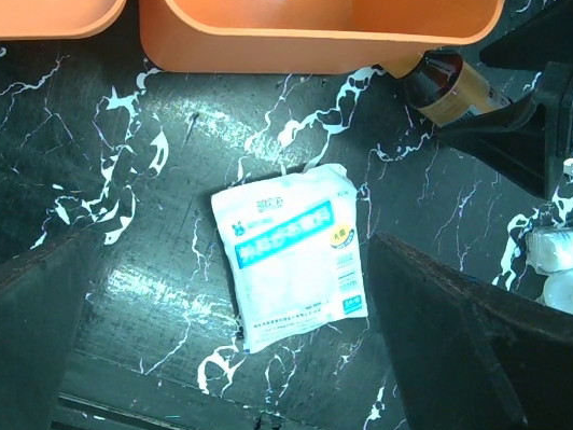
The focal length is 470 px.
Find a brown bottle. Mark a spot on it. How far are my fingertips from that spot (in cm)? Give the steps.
Where the fingertips would meet: at (227, 242), depth ~ 14.9 cm
Brown bottle: at (444, 87), depth ~ 30.3 cm
Ahead = object depth - fingertip depth = 30.3 - 14.9 = 15.4 cm
Right of the fingertips ~ 13.9 cm
Down from the fingertips ~ -8.2 cm
Distance = sqrt(ahead**2 + right**2 + down**2) = sqrt(15.4**2 + 13.9**2 + (-8.2)**2) = 22.3 cm
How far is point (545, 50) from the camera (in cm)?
29.5
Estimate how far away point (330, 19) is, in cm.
31.9
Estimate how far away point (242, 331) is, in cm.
32.0
